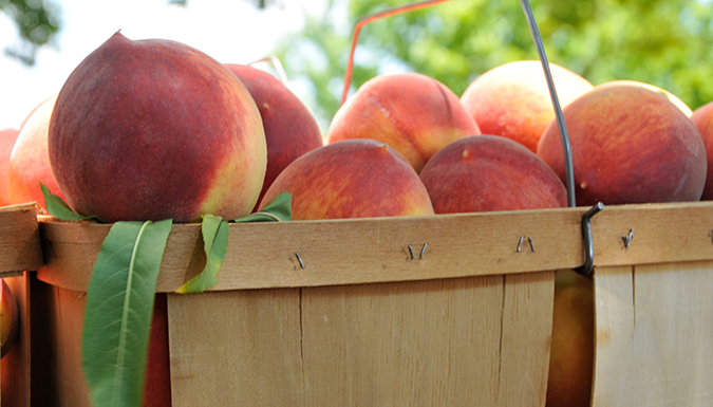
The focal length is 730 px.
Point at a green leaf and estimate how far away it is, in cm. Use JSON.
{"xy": [212, 254], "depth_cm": 25.1}
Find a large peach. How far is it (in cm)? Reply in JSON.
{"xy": [156, 134], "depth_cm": 26.3}
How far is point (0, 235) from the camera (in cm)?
26.7
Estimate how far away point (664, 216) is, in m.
0.327
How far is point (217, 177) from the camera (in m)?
0.276
